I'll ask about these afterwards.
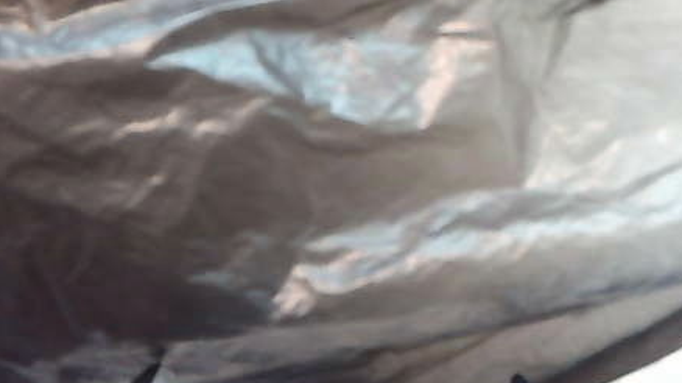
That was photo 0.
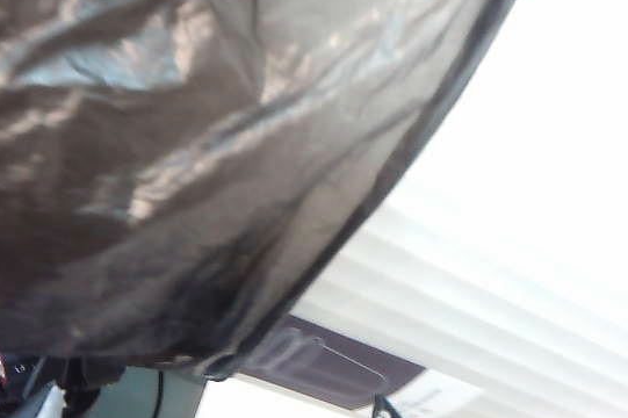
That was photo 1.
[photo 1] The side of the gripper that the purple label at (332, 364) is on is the right.
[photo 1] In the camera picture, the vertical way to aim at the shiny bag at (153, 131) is up.
